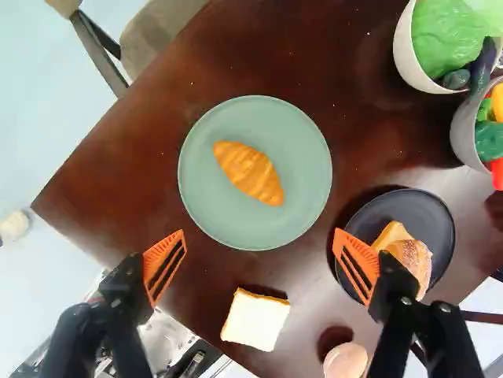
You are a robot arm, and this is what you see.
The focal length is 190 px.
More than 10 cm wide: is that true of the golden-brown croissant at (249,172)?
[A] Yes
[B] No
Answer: [B] No
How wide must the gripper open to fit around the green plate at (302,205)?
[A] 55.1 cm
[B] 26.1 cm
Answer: [B] 26.1 cm
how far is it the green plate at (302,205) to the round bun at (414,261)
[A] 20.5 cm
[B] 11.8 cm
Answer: [A] 20.5 cm
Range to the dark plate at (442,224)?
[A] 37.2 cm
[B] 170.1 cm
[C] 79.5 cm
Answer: [A] 37.2 cm
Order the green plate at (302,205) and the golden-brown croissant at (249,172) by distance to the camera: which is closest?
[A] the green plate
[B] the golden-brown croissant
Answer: [B] the golden-brown croissant
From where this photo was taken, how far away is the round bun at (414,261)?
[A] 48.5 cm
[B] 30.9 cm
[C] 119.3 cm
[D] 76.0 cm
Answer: [B] 30.9 cm
